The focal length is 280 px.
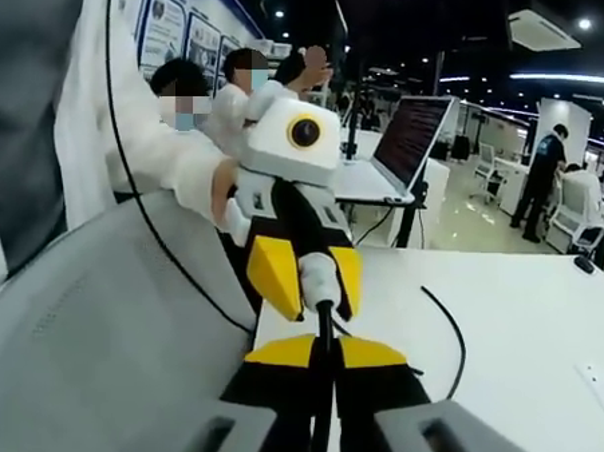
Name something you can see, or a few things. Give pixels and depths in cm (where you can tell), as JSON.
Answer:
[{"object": "cable", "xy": [324, 322]}, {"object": "gland", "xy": [319, 280], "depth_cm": 14.2}]

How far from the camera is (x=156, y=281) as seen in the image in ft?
0.875

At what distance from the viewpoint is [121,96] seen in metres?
0.264

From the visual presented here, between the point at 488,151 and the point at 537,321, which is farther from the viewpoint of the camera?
the point at 488,151

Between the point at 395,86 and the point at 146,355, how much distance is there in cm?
482.4

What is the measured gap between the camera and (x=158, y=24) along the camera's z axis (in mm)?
1545

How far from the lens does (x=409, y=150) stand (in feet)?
2.048

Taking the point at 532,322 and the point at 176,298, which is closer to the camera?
the point at 176,298

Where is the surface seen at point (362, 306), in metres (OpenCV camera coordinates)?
(0.105, 0.146, 0.482)

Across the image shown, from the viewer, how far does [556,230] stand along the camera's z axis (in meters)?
1.968

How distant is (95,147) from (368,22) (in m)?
0.804

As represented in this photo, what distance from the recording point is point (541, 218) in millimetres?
2526

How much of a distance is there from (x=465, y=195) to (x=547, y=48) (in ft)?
8.776

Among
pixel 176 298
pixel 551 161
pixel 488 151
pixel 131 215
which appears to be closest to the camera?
pixel 131 215

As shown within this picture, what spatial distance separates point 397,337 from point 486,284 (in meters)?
0.314

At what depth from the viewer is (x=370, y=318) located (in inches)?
17.88

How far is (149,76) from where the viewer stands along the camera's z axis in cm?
170.0

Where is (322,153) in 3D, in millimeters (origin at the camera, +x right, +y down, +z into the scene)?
(15, -55, 209)
